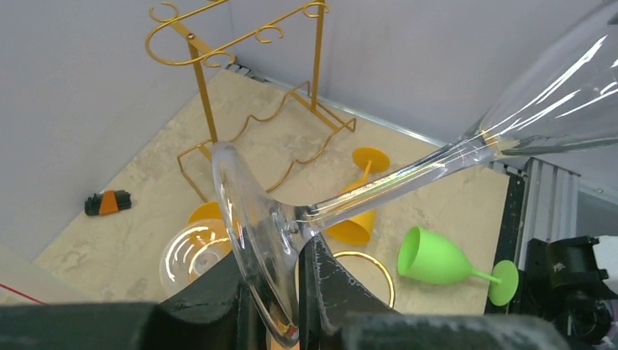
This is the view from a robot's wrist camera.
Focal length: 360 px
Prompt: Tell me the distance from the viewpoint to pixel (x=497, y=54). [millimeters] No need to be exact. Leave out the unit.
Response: 624

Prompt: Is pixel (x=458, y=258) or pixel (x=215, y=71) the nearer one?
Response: pixel (x=458, y=258)

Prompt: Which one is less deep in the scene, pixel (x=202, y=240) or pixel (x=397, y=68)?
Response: pixel (x=202, y=240)

